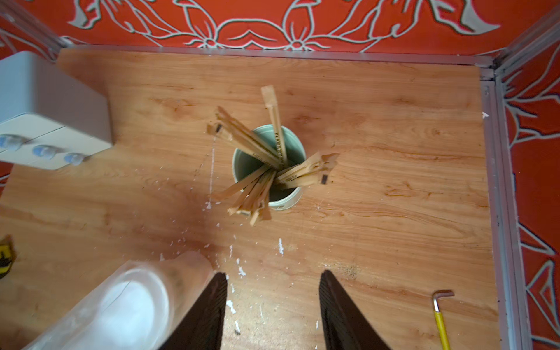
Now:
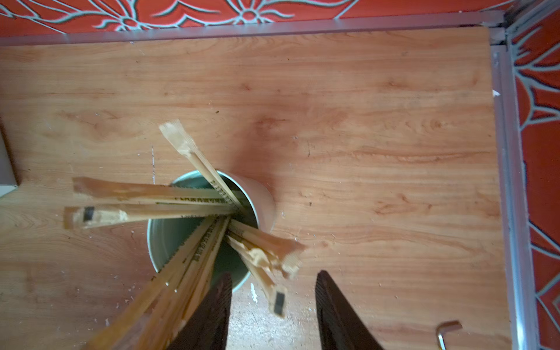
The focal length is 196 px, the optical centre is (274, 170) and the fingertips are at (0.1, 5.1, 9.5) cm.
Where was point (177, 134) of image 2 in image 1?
[269, 93]
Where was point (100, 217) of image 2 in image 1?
[221, 133]
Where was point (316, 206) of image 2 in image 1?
[336, 184]
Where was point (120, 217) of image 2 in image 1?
[229, 137]
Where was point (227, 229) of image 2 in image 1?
[275, 175]
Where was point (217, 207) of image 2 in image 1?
[272, 160]
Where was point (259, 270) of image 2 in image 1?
[310, 173]
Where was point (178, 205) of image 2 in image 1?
[253, 146]
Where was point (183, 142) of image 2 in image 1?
[270, 99]
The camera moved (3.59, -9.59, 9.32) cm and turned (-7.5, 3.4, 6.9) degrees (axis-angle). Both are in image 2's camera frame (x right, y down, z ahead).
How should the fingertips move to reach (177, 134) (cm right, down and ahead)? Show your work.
Match in image 1: (269, 93)
Lens distortion: small, but non-square pixels can throw off triangulation
Depth ~ 14.0 cm
Right of the camera ~ -6.9 cm
Down from the camera ~ -2.4 cm
From the fingertips = (right, down, depth) - fingertips = (-6.9, -2.4, 14.0) - (0.1, 5.1, 9.5) = (-7.0, -7.5, 4.5) cm
If I closed now, would that point be between the fingertips? no
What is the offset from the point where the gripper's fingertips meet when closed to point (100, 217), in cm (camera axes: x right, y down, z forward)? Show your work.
Match in image 1: (221, 133)
Lens distortion: small, but non-square pixels can throw off triangulation
Depth ~ 13.6 cm
Right of the camera ~ -12.1 cm
Down from the camera ~ 3.1 cm
From the fingertips = (right, down, depth) - fingertips = (-12.1, 3.1, 13.6) - (0.1, 5.1, 9.5) = (-12.2, -2.0, 4.1) cm
If I closed now, would that point be between the fingertips? no
